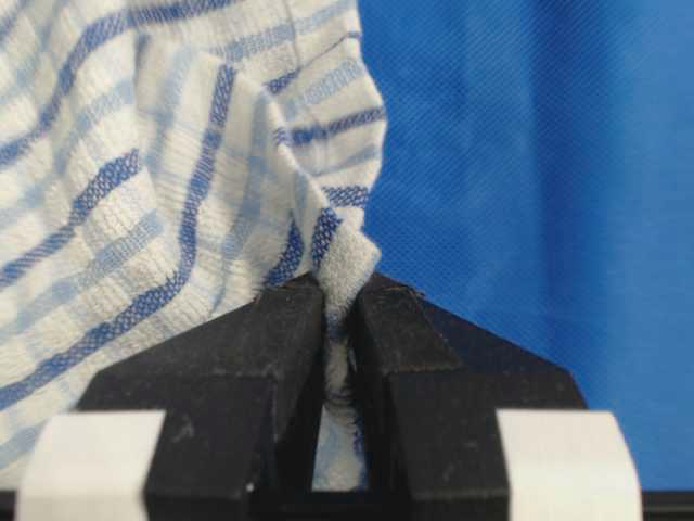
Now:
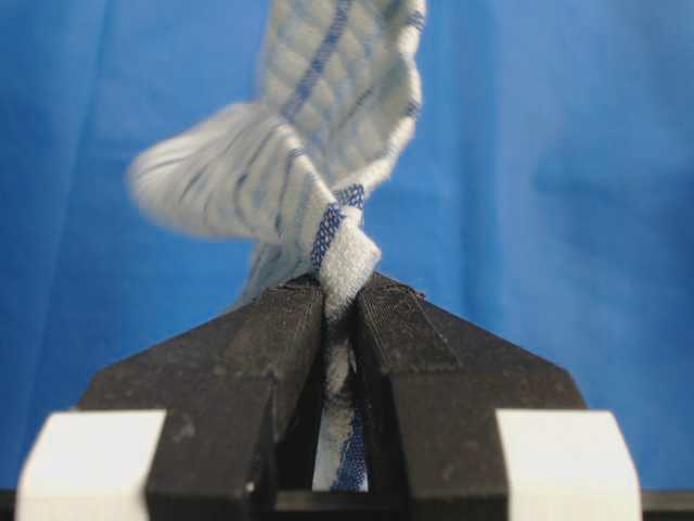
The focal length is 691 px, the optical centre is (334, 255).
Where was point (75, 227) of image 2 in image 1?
out of view
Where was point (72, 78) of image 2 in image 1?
out of view
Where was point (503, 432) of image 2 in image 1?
on the gripper
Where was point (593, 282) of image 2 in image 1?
out of view
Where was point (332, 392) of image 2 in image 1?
moved
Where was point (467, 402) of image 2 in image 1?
on the gripper
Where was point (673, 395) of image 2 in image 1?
out of view
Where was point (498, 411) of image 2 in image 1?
on the gripper
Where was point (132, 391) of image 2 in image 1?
on the gripper
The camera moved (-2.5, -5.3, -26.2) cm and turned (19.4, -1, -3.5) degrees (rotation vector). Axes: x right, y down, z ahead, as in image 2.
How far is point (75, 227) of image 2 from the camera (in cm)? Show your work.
Same point in image 1: out of view, so can't triangulate
Depth by eye ≈ 47.2 cm
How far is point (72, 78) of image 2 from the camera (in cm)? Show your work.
Same point in image 1: out of view, so can't triangulate
Depth by eye ≈ 51.6 cm
